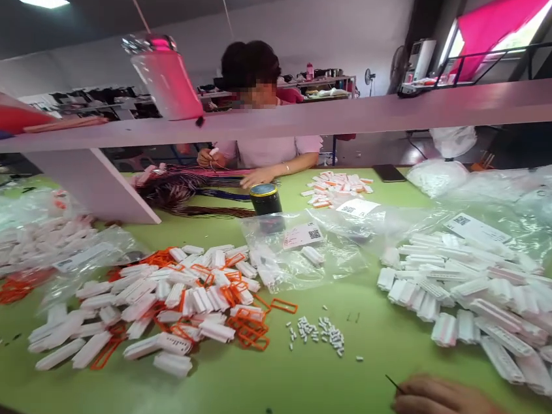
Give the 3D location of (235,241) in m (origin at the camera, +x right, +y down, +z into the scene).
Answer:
(-0.105, 0.117, 0.544)

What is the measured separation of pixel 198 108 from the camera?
0.395 metres

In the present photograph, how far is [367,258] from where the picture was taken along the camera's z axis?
0.422 meters

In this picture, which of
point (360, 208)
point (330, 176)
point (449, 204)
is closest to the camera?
point (360, 208)

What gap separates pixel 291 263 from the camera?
1.440 ft

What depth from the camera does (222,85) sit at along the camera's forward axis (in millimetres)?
693

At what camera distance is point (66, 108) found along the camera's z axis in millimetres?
2335

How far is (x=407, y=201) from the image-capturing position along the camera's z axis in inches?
23.10

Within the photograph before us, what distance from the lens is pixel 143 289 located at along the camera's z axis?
15.19 inches

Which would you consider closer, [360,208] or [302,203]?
[360,208]

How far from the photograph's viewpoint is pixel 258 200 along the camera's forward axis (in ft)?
1.518

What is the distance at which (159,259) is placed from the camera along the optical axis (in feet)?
1.618

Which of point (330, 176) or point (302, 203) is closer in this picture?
point (302, 203)

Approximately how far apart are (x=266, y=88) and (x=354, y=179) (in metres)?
0.562

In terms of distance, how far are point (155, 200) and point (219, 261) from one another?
0.485 metres

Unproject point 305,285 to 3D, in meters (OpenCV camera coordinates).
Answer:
(0.054, 0.194, 0.393)

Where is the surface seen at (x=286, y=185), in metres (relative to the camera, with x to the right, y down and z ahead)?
(0.039, -0.104, 0.771)

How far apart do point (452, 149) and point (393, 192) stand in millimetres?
224

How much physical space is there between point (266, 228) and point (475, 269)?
383mm

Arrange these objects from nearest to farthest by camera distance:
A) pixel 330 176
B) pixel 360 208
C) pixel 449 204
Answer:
pixel 360 208 → pixel 449 204 → pixel 330 176

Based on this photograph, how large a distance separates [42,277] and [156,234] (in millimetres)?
264

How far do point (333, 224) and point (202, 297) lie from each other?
1.009 feet
